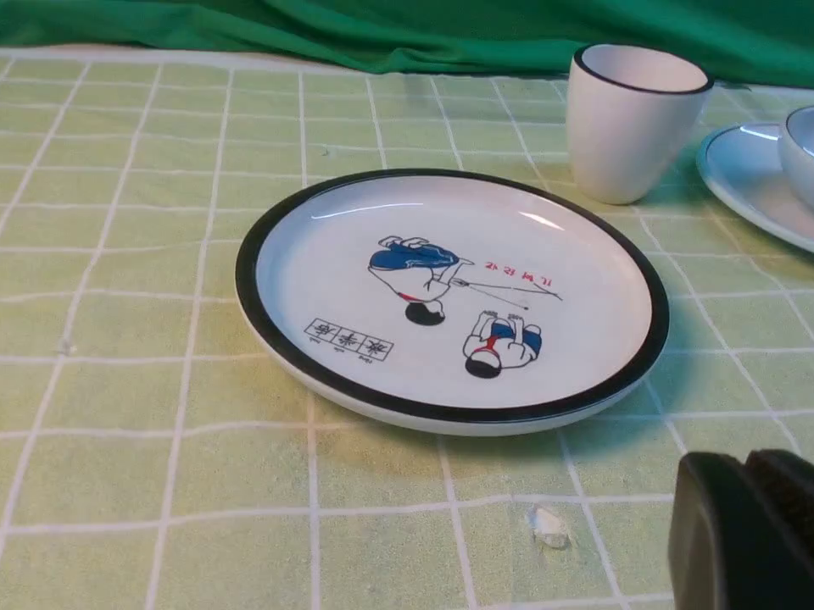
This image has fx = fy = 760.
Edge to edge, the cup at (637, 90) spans 7 centimeters.
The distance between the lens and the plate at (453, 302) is 35 centimeters.
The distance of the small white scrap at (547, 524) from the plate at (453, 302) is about 12 centimeters.
